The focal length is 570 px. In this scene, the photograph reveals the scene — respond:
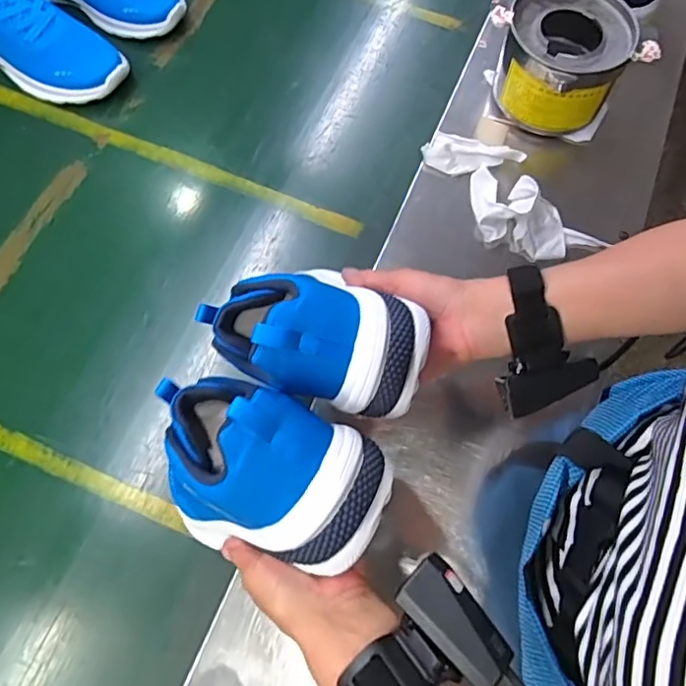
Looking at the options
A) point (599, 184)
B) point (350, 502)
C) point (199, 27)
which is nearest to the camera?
point (350, 502)

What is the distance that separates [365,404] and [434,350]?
66 mm

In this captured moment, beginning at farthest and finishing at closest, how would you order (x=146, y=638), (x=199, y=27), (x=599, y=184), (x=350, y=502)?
(x=199, y=27)
(x=599, y=184)
(x=146, y=638)
(x=350, y=502)

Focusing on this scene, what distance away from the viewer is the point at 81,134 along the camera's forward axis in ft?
2.300

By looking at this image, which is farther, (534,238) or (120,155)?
(120,155)

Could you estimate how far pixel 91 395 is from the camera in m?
0.617

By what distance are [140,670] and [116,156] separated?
529mm

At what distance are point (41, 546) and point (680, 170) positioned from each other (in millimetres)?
1549

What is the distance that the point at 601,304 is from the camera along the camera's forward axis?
1.168 ft

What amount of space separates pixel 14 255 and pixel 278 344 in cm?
45.3

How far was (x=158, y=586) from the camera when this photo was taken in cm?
56.4

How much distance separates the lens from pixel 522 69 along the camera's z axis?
0.577 meters

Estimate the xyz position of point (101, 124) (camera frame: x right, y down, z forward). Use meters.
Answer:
(-0.292, -0.272, 0.704)

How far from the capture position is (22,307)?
0.638 metres

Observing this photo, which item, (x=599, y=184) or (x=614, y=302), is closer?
(x=614, y=302)

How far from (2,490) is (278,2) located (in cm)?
66.7

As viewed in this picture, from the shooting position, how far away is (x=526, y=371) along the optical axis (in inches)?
15.81

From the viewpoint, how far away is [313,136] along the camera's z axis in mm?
695

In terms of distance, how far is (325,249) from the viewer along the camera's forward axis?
65.3cm

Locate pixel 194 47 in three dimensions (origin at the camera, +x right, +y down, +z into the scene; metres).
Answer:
(-0.196, -0.397, 0.740)

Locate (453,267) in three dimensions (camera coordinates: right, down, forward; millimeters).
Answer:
(129, -89, 637)

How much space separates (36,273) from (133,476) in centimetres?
24.7

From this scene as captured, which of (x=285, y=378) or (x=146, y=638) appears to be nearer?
(x=285, y=378)
